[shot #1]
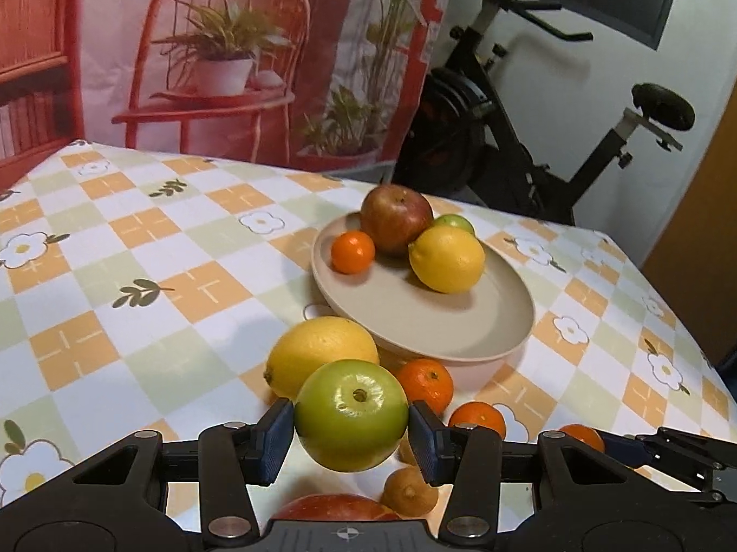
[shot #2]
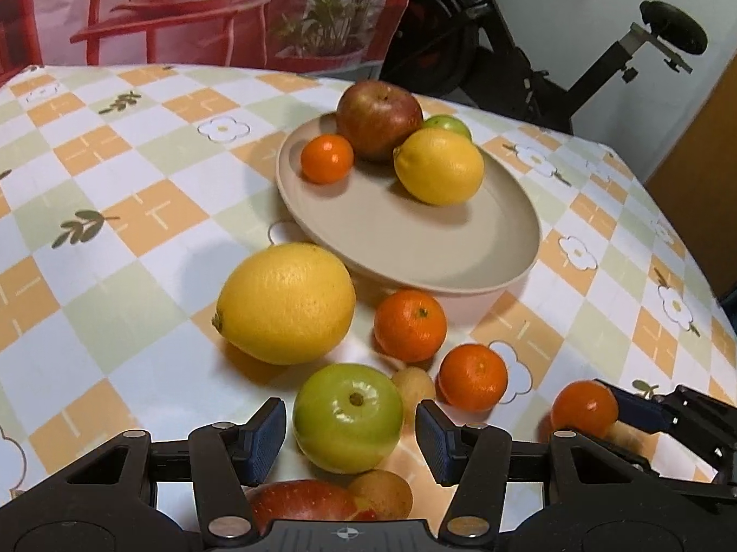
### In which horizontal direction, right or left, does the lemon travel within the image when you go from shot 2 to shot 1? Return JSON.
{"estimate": "right"}

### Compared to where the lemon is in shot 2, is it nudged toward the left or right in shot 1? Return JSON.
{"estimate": "right"}

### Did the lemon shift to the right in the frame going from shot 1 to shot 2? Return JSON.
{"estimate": "no"}

